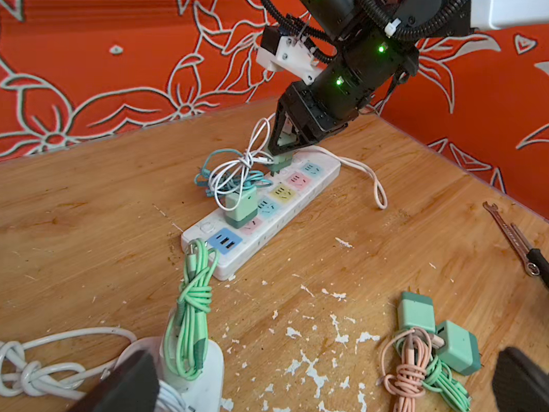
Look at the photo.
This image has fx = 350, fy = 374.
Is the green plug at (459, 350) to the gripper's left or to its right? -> The green plug at (459, 350)? right.
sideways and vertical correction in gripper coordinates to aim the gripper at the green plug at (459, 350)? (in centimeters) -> The gripper should go 15.7 centimeters right and 26.5 centimeters down.
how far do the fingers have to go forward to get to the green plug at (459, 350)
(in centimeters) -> 20.4 centimeters forward.
